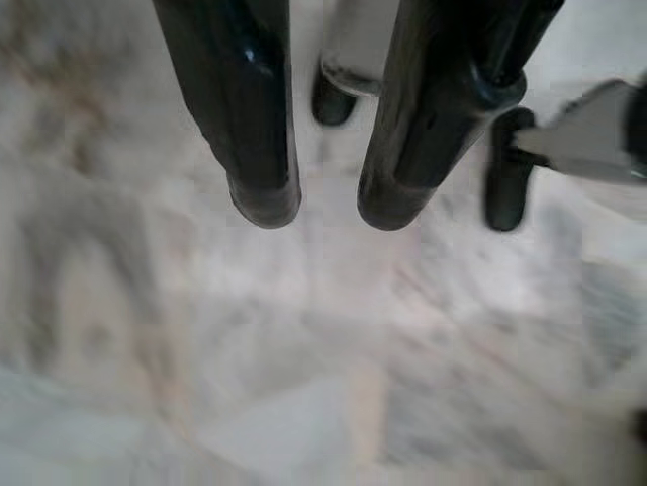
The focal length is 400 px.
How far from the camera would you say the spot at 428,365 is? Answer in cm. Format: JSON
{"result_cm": 65.4}
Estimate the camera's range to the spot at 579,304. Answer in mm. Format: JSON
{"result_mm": 663}
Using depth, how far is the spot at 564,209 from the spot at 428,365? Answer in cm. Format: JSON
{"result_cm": 33.8}
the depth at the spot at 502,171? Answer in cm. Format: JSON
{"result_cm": 60.3}
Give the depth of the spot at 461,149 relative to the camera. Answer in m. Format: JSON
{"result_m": 0.066}
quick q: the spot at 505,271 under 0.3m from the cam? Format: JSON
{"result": false}
